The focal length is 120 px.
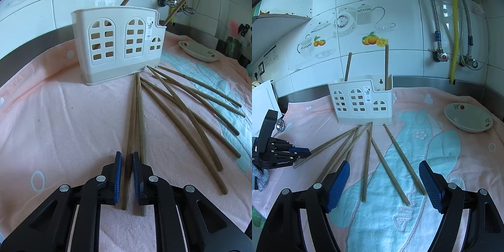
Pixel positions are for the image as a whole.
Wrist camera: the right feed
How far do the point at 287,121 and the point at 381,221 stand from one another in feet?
1.911

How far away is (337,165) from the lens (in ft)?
0.812

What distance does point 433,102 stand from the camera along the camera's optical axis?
16.91 inches

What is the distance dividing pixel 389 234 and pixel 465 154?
237mm

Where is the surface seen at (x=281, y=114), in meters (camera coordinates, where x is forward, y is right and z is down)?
(0.526, -0.567, -0.078)

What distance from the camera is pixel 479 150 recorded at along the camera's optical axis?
0.713ft

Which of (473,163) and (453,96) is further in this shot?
(453,96)

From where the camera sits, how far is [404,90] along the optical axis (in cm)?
43.0

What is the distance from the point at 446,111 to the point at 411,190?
291 millimetres

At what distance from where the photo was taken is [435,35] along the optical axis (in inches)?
12.41

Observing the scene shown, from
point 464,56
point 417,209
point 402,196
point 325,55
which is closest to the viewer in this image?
point 417,209

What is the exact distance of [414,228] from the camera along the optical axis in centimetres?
12.3

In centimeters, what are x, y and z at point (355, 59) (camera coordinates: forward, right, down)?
(41.9, -9.3, -26.7)

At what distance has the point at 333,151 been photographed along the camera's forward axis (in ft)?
0.935

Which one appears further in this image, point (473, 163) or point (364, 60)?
point (364, 60)

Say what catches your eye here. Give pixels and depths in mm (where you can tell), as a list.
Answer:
- white bowl [467, 118]: 327 mm
- white appliance [253, 114]
- white plastic utensil holder [362, 104]: 337 mm

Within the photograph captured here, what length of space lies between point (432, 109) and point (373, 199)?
0.368 m

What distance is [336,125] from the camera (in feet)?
1.275
